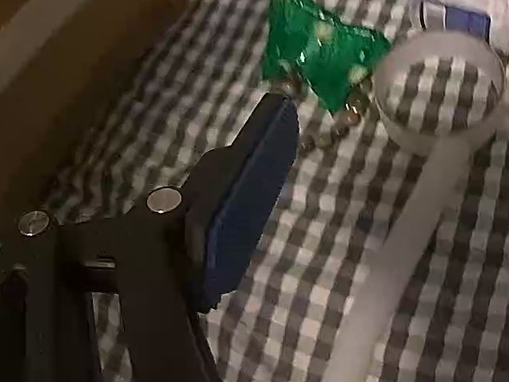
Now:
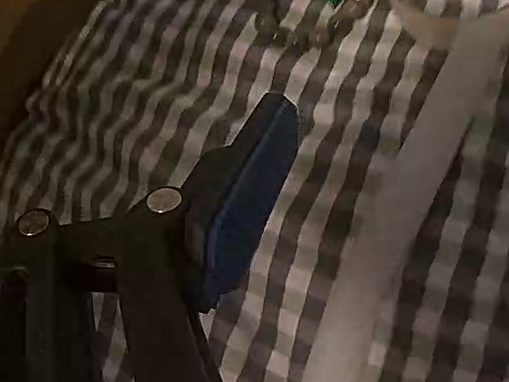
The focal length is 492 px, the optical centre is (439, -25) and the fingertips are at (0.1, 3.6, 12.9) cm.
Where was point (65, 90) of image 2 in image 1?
[99, 170]
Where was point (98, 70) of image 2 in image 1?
[130, 155]
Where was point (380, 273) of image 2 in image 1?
[377, 315]
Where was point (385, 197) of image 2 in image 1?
[380, 260]
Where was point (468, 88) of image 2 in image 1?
[442, 185]
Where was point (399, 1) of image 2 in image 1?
[387, 113]
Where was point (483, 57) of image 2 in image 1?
[454, 161]
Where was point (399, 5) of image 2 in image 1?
[387, 118]
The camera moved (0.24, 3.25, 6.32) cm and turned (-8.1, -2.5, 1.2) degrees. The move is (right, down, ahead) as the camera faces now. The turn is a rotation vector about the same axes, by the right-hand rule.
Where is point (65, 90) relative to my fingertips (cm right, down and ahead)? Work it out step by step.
In image 1: (99, 170)
Lens distortion: large, but it has little effect on this depth
Without the rotation = (99, 170) rotated by (8.1, 2.5, -1.2) degrees = (147, 95)
Disparity in x = 147 - 65 = 82 px
Pixels from centre = 147 - 439 = -292 px
Depth = (focal length * move right - pixels from centre * move ahead) / disparity = (492 * 0.24 - (-292) * 6.32) / 82 = (118.08 - (-1845.44)) / 82 = 1963.52 / 82 = 23.9 cm
Right of the camera: about -23.8 cm
Down from the camera: about 7.4 cm
From the fingertips = (right, down, depth) - fingertips = (-23.8, 7.4, 23.9) - (0.1, 3.6, 12.9) = (-23.9, 3.8, 11.0) cm
Between the fingers? no
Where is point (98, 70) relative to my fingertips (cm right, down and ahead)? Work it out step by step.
In image 1: (130, 155)
Lens distortion: large, but it has little effect on this depth
Without the rotation = (130, 155) rotated by (8.1, 2.5, -1.2) degrees = (174, 82)
Disparity in x = 174 - 98 = 76 px
Pixels from centre = 174 - 439 = -265 px
Depth = (focal length * move right - pixels from centre * move ahead) / disparity = (492 * 0.24 - (-265) * 6.32) / 76 = (118.08 - (-1674.8)) / 76 = 1792.88 / 76 = 23.6 cm
Right of the camera: about -20.2 cm
Down from the camera: about 5.6 cm
From the fingertips = (right, down, depth) - fingertips = (-20.2, 5.6, 23.6) - (0.1, 3.6, 12.9) = (-20.3, 2.0, 10.7) cm
Between the fingers? no
